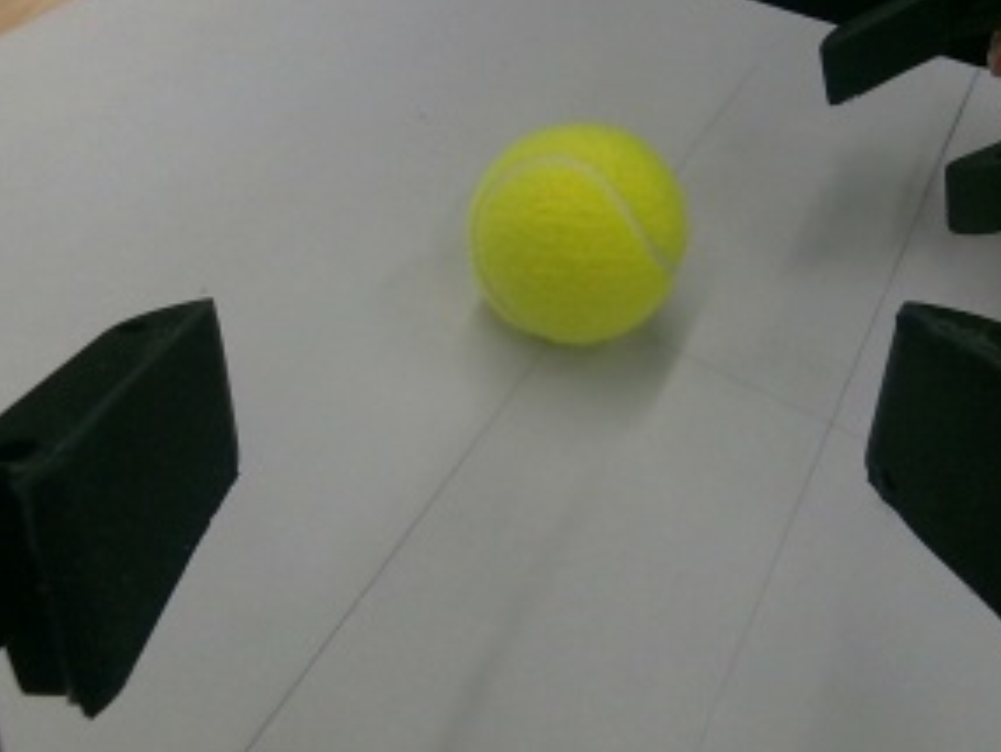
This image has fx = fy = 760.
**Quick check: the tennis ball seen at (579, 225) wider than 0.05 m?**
Yes

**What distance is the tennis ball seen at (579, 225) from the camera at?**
Somewhere near 20.9 cm.

